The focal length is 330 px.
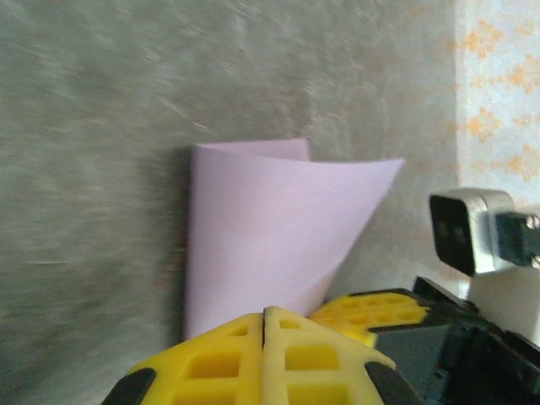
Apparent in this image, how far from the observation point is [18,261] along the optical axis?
0.078m

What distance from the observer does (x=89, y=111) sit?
9.0 centimetres

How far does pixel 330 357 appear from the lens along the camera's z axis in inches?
2.76

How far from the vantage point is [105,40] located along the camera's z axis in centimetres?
9.3

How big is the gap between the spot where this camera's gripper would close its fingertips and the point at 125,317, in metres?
0.044

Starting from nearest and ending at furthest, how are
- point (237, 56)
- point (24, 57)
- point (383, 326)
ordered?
point (24, 57) < point (237, 56) < point (383, 326)

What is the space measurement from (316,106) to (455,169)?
46.0cm

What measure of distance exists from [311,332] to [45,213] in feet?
0.233

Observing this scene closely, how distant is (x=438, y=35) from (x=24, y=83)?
0.493 m

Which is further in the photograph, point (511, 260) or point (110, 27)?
point (511, 260)

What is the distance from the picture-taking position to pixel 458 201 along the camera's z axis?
0.543 feet

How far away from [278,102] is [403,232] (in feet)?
0.732

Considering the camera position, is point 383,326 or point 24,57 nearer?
point 24,57

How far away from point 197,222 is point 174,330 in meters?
0.038

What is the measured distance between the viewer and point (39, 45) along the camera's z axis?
0.080 meters

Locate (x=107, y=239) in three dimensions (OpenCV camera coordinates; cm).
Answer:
(-4.5, 1.0, 9.5)

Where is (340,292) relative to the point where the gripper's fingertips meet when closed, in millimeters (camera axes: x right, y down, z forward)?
(47, 23, 122)

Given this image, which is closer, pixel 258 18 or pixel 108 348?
pixel 108 348

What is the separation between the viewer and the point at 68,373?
3.43 inches

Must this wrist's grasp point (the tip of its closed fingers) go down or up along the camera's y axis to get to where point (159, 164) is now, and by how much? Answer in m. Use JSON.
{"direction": "up", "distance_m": 0.047}

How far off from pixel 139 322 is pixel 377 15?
0.888ft

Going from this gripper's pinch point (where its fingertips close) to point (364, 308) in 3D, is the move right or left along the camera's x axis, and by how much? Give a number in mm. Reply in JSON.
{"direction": "right", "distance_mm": 53}

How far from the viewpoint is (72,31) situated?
0.086 m

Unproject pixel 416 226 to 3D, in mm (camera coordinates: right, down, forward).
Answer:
(164, 25, 361)

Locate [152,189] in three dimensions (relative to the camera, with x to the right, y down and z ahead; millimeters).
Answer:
(-36, -4, 106)

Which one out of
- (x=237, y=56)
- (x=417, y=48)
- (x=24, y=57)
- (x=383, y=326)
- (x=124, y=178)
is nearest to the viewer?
(x=24, y=57)

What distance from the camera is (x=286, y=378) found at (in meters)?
0.058
